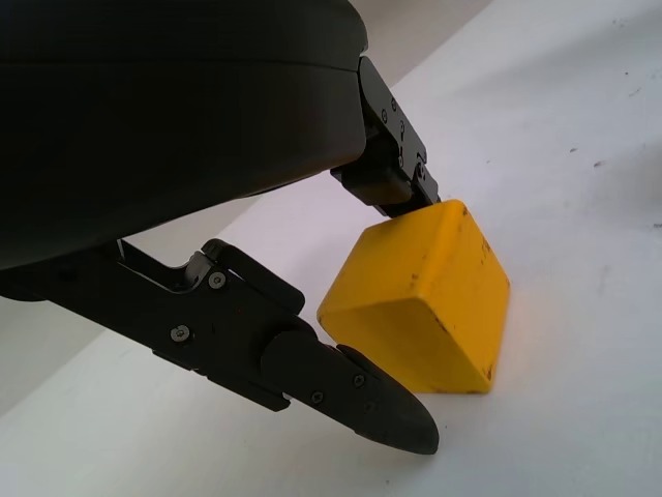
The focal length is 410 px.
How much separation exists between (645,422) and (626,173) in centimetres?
12.2

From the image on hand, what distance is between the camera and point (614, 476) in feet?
0.340

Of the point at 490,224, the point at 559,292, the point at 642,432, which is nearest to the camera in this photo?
the point at 642,432

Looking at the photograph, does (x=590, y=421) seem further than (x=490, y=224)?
No

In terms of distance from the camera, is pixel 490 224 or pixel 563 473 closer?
pixel 563 473

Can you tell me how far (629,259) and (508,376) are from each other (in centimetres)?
6.4

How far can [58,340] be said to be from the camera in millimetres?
590

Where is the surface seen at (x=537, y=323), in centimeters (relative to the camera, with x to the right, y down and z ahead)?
(7.9, 3.0, 15.3)

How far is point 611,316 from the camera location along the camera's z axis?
13.7cm

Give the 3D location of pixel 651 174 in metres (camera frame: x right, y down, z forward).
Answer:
(0.141, -0.031, 0.176)

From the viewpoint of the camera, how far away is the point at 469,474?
0.413 feet

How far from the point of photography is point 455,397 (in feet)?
0.489

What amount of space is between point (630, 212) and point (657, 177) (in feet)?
0.078

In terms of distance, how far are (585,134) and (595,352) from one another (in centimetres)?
14.9

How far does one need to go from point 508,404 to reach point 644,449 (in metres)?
0.038

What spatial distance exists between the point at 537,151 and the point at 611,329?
5.58 inches

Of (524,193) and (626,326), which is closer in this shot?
(626,326)

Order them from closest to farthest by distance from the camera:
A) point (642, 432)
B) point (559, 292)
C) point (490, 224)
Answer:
point (642, 432)
point (559, 292)
point (490, 224)

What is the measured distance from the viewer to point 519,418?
0.130 m

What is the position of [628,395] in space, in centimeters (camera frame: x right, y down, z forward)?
(8.7, 4.3, 11.7)

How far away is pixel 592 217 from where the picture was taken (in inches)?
6.94

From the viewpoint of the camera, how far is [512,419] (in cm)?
13.1

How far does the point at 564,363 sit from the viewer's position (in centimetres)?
13.5
